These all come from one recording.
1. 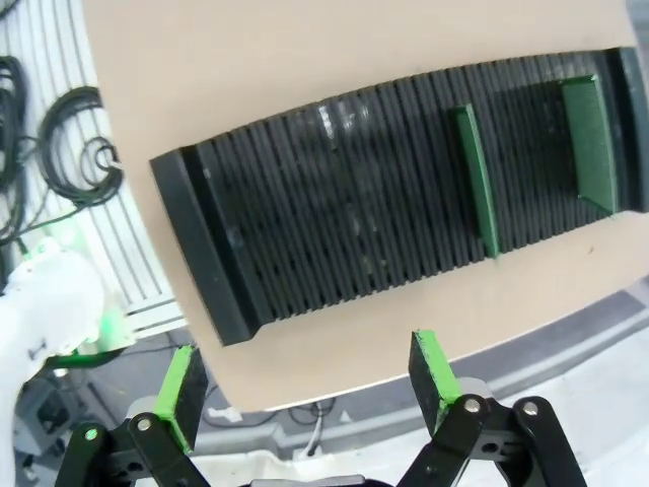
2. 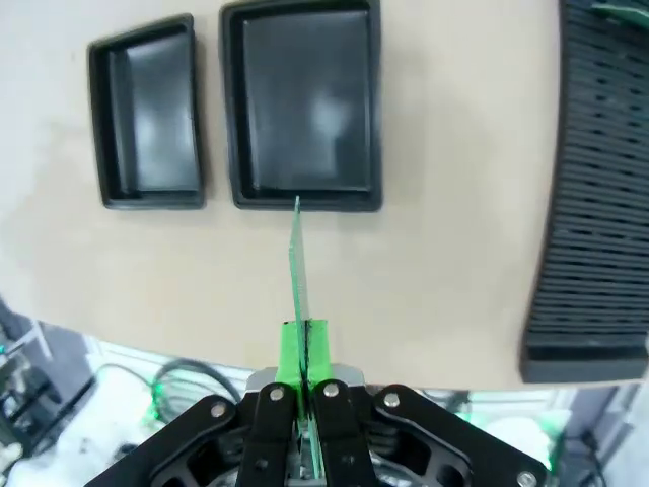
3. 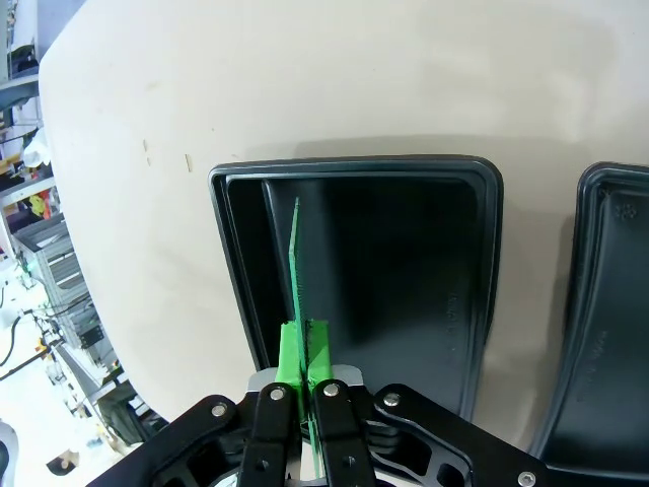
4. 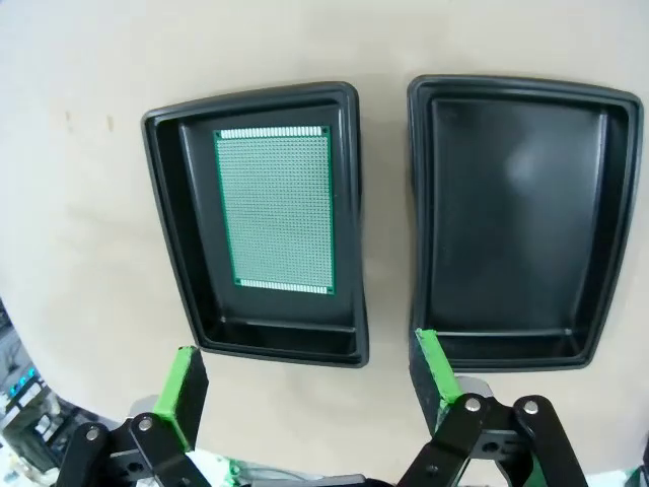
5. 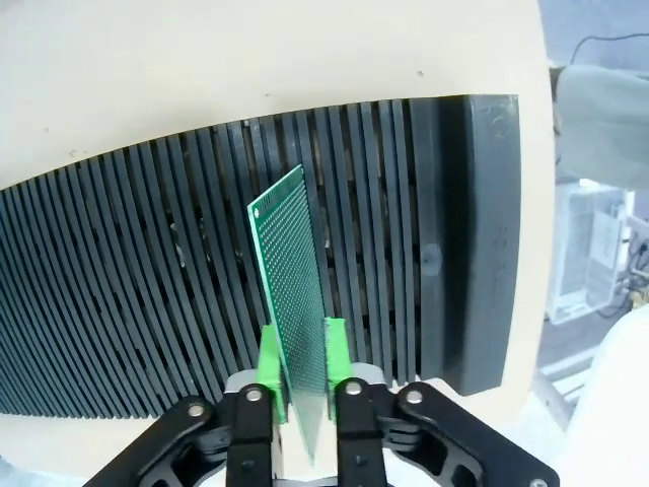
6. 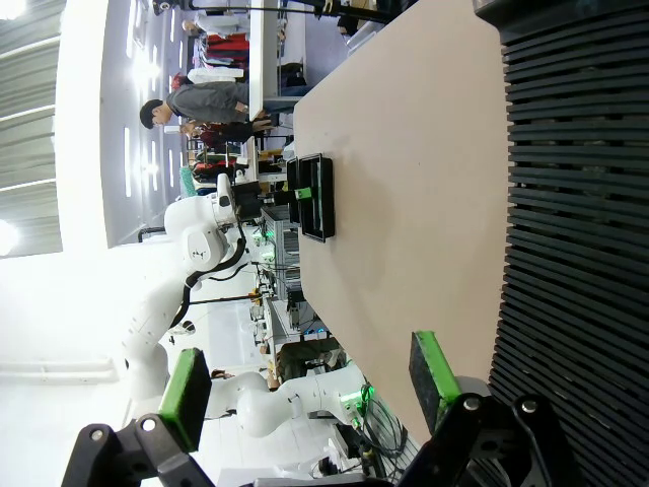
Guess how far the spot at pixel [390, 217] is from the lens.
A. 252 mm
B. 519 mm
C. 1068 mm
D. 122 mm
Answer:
B
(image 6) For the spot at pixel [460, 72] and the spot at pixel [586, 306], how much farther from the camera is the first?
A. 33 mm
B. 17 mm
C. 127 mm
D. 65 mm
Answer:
C
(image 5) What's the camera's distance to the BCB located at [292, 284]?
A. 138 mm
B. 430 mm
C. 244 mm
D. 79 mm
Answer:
A
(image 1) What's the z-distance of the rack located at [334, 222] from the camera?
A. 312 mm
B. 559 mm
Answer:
A
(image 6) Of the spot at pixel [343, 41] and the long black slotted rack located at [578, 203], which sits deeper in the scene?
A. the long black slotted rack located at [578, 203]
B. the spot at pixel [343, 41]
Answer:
B
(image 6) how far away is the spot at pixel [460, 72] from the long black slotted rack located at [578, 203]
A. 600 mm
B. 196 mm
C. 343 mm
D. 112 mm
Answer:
B
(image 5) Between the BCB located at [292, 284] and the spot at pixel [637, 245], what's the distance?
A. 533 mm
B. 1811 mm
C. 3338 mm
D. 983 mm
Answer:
B
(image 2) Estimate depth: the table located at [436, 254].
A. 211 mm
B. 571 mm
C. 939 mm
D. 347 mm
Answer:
D
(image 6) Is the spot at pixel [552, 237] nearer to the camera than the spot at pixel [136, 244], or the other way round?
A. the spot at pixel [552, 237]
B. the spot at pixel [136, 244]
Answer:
A
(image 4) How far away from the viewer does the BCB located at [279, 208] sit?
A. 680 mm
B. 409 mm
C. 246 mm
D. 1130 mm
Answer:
C
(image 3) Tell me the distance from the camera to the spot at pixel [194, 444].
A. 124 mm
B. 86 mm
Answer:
B
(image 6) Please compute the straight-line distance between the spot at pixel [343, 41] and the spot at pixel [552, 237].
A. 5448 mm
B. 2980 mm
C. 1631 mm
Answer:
B
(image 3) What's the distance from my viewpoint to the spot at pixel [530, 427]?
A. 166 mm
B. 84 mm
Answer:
A
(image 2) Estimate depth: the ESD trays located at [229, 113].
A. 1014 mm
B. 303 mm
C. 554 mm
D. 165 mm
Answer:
B
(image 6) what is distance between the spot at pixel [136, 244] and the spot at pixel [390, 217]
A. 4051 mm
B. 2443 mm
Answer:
A
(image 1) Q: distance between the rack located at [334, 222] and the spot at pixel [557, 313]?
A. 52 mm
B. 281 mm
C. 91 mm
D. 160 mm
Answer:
B
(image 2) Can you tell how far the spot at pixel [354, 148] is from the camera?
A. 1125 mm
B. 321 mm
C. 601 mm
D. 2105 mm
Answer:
B
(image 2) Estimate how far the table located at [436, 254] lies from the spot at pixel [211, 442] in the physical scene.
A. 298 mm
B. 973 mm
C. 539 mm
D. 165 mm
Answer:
A
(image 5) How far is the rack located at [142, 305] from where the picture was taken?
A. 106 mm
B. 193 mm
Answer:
B
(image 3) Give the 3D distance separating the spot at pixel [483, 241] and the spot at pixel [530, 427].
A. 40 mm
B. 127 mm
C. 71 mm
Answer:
B
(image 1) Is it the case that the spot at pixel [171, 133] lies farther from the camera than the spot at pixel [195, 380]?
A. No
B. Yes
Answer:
B
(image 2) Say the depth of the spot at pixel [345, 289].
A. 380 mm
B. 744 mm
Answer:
A
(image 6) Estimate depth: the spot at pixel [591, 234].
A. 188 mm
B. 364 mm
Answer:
A
